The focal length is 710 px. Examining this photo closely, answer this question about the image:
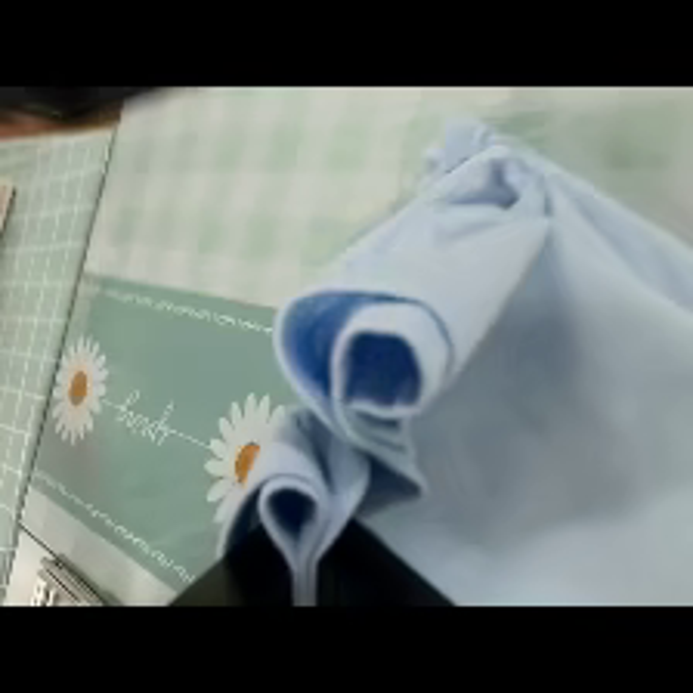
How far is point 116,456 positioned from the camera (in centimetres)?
74.7

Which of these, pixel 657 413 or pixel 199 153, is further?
pixel 199 153

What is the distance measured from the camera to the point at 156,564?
0.673 m

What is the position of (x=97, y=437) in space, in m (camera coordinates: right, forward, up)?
(-0.224, 0.779, -0.058)

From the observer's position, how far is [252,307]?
0.625 m

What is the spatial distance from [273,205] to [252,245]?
41 mm

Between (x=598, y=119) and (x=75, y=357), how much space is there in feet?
2.054

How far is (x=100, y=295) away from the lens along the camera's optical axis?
2.710 feet

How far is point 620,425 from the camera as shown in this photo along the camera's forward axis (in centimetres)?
34.7

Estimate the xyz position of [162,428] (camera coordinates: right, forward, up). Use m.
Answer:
(-0.135, 0.693, -0.043)

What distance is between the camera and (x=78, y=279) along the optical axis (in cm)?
87.4

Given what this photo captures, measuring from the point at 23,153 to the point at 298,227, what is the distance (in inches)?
25.76

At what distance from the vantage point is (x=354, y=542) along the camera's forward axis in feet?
0.539

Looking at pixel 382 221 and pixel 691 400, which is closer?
pixel 691 400

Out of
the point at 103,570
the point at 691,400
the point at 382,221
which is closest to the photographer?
the point at 691,400

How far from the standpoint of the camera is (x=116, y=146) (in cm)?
85.4

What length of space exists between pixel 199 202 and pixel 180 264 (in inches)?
2.54

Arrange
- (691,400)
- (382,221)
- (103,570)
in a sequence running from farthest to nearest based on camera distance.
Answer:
(103,570) > (382,221) > (691,400)

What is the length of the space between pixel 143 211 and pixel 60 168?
250mm

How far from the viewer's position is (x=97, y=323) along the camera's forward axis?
0.820 meters

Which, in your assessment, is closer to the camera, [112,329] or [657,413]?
[657,413]

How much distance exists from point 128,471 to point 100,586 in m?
0.124

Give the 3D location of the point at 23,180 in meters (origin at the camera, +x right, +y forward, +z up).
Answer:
(-0.409, 1.046, 0.301)
